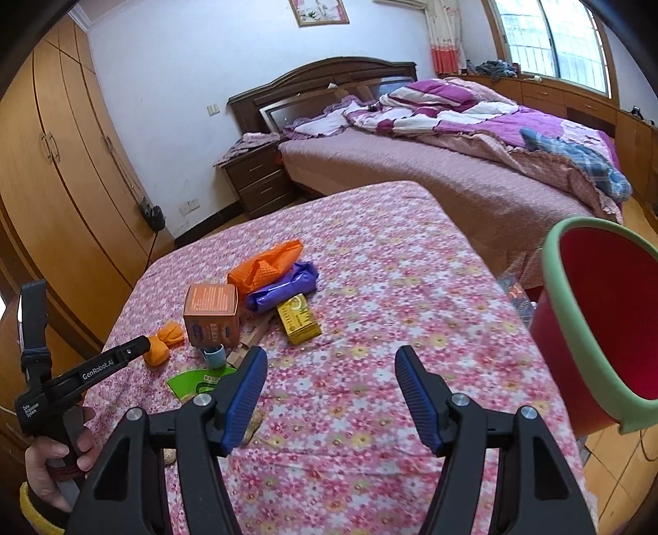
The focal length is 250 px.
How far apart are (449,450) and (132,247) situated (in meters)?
1.377

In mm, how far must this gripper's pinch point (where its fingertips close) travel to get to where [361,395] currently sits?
55

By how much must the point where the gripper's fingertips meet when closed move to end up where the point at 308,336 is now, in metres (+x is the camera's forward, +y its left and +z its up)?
(0.079, 0.019, -0.006)

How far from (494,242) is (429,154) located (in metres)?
0.409

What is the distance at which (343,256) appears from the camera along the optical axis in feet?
0.921

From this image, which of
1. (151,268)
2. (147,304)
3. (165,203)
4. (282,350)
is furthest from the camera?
(165,203)

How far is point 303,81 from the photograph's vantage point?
1638mm

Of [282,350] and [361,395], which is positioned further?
[282,350]

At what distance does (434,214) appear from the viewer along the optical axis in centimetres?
29.3

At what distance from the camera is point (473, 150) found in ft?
2.090

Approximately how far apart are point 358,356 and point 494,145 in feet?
2.484

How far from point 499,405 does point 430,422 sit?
0.097m

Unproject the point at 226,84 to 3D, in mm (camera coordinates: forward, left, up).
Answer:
(1398, 821, 1590)

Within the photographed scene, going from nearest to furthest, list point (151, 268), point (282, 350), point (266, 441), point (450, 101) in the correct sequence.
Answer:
1. point (266, 441)
2. point (282, 350)
3. point (151, 268)
4. point (450, 101)

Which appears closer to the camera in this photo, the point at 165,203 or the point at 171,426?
the point at 171,426

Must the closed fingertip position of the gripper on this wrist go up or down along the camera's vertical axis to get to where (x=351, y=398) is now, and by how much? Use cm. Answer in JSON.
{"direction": "down", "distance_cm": 4.1}

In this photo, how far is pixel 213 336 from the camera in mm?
208

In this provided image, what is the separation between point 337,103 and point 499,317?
2.303 m

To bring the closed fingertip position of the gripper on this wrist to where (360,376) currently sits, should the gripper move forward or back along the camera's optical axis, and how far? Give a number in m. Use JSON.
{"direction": "forward", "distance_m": 0.043}

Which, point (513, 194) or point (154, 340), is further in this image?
point (513, 194)

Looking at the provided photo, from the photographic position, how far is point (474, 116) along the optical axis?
939mm

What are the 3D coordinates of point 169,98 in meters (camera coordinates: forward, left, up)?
(1.229, 1.233, 1.432)

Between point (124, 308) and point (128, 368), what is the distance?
18.4 centimetres

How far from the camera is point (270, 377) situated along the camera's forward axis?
19.2 centimetres

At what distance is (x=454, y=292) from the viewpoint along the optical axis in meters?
0.199

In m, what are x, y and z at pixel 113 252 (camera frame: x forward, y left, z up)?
(0.744, 0.887, 0.135)

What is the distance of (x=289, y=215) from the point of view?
0.391m
